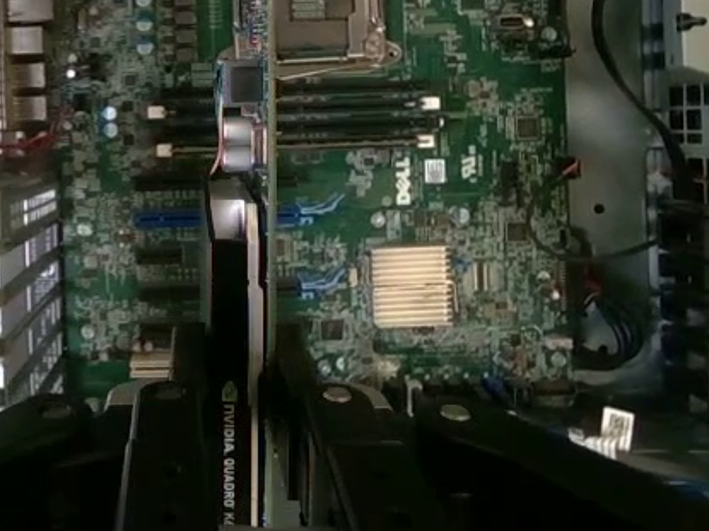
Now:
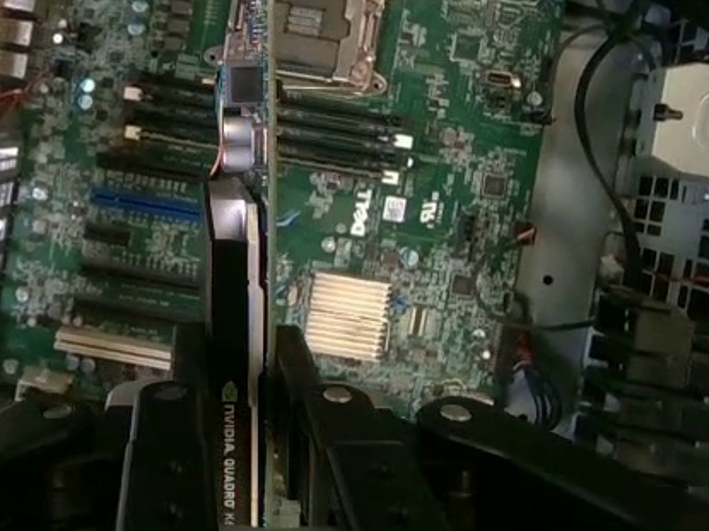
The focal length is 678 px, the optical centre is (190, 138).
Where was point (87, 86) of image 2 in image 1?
[109, 114]
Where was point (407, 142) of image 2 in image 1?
[434, 103]
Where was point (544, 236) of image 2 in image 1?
[587, 166]
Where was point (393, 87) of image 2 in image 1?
[409, 52]
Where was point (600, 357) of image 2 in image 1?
[669, 274]
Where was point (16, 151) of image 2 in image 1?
[54, 192]
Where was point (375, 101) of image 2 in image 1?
[393, 70]
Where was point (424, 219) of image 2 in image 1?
[466, 175]
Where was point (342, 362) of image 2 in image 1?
[416, 332]
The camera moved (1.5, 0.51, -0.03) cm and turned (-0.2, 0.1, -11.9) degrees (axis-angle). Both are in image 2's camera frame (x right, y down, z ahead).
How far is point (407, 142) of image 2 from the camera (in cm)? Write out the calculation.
Same point in image 1: (434, 103)
Lens distortion: small
With the camera's turn undone = (434, 103) rotated by (0.2, -0.1, 11.9) degrees = (435, 152)
Disparity in x = 435 - 407 = 28 px
Pixels from centre = 435 - 190 = 245 px
Depth = (focal length · move right - pixels from centre · move ahead) / disparity = (678 · 1.5 - 245 · (-0.03)) / 28 = (1017 - (-7.35)) / 28 = 1024.35 / 28 = 36.6 cm
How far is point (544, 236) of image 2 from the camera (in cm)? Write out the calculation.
Same point in image 1: (587, 166)
Lens distortion: small
With the camera's turn undone = (587, 166) rotated by (0.2, -0.1, 11.9) degrees = (571, 245)
Disparity in x = 571 - 544 = 27 px
Pixels from centre = 571 - 190 = 381 px
Depth = (focal length · move right - pixels from centre · move ahead) / disparity = (678 · 1.5 - 381 · (-0.03)) / 27 = (1017 - (-11.43)) / 27 = 1028.43 / 27 = 38.1 cm
